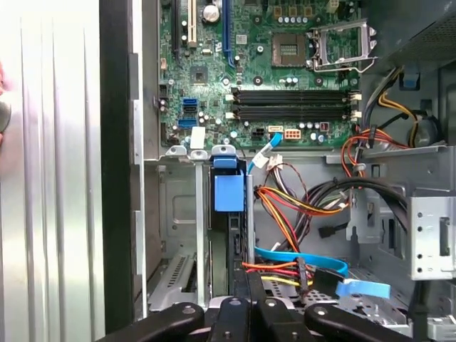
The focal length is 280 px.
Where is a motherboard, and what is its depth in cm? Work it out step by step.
Location: (239, 78)
Endpoints: (160, 74), (358, 74)
Span in pixels = 358 - 160 = 198 px
Actual span: about 24.4 cm
Distance = focal length * actual span / span in pixels = 280 * 24.4 / 198 = 34.5 cm
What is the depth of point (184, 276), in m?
0.277
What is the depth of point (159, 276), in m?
0.293
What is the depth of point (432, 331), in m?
0.208
